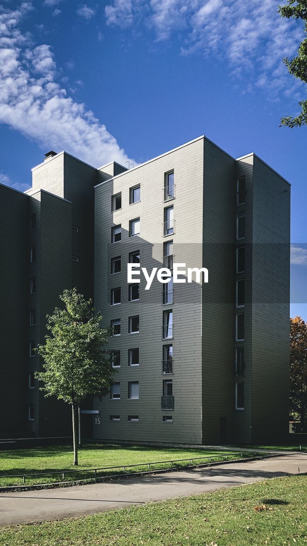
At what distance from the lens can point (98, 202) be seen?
44.9 meters

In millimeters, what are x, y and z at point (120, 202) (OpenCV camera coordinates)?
(-2881, -6037, 43719)

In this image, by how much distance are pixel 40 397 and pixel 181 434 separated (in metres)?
11.2

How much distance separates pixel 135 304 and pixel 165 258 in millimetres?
4492

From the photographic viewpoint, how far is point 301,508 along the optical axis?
39.1 ft

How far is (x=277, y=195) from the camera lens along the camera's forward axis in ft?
136

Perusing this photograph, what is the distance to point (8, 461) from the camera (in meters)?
23.1

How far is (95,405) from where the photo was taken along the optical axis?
41.2m

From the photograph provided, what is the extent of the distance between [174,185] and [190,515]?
2949cm

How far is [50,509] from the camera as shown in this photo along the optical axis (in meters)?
12.2

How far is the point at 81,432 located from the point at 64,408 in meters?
3.46

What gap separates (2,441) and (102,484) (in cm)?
1758

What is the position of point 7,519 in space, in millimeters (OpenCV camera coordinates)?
(-3189, 5393, 11125)

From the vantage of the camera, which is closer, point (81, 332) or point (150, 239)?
point (81, 332)

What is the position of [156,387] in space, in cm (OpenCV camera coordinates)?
(23, 831, 3675)

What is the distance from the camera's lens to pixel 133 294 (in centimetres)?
4044

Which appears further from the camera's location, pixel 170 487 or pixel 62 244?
pixel 62 244

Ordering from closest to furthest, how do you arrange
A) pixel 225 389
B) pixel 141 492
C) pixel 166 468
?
pixel 141 492 < pixel 166 468 < pixel 225 389

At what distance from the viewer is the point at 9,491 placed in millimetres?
14867

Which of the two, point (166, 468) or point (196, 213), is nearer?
point (166, 468)

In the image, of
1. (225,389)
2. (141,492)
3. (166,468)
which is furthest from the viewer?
(225,389)

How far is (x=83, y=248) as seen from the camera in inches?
1785

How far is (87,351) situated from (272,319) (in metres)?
21.7
